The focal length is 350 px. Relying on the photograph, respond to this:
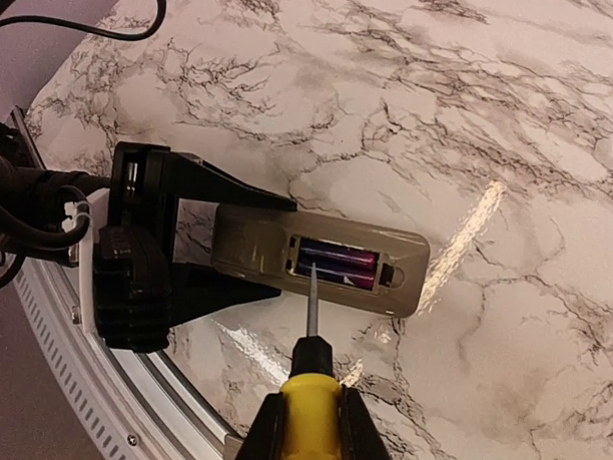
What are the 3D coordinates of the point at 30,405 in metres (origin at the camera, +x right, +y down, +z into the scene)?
(-0.309, 0.197, 0.266)

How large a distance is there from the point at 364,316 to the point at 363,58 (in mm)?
203

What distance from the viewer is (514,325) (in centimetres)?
18.0

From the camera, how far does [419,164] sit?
22.5 centimetres

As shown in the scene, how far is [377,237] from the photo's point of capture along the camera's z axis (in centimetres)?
18.4

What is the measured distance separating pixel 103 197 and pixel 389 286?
154 mm

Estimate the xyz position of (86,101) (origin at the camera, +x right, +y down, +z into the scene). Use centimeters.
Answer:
(-28.5, -16.7, 36.5)

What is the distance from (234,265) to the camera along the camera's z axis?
20.6 centimetres

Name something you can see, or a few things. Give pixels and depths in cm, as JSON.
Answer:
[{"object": "batteries", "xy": [339, 265], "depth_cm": 18.9}, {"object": "yellow-handled screwdriver", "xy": [310, 404], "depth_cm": 8.2}]

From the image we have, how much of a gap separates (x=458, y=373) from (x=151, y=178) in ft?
0.663

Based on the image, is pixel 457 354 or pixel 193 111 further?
pixel 193 111

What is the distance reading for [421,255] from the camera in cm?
17.8

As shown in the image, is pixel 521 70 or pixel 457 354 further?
pixel 521 70

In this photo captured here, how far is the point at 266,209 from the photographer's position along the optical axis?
20.2cm

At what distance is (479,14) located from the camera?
24.5cm

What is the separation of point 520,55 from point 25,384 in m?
0.595

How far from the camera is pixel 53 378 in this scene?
26.4cm

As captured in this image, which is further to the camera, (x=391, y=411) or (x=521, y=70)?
(x=521, y=70)
